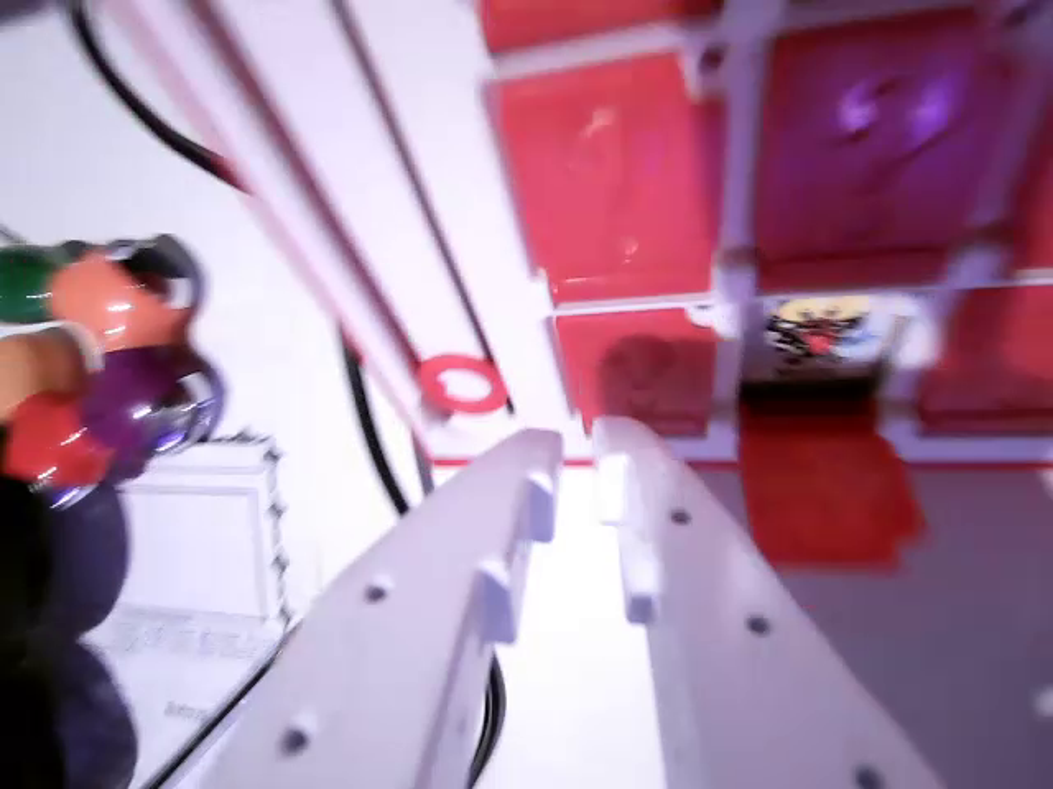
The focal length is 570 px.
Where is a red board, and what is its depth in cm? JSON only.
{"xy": [612, 152], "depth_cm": 7.3}
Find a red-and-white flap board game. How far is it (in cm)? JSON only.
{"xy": [685, 217], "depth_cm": 8.0}
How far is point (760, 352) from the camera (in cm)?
10.9
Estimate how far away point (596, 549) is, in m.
0.15
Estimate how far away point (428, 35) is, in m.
0.06
